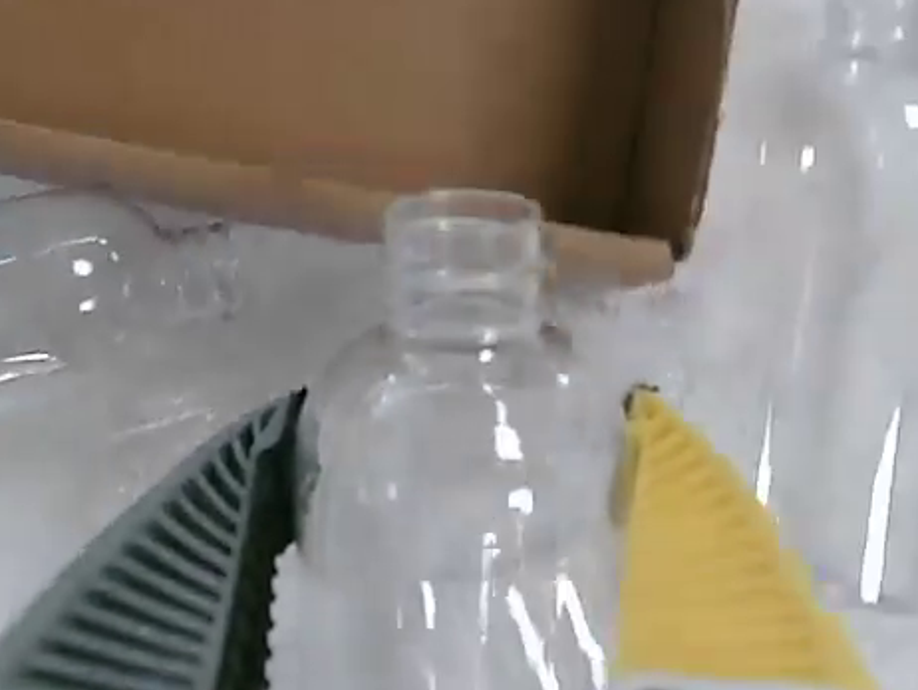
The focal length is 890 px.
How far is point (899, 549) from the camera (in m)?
0.184
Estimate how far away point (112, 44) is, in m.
0.203
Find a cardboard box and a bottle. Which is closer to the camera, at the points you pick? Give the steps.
Cardboard box: at (293, 4), depth ≈ 20.1 cm
Bottle: at (458, 456), depth ≈ 10.7 cm
Compare the depths: 10.7 < 20.1
Closer: bottle
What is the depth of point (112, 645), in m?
0.084
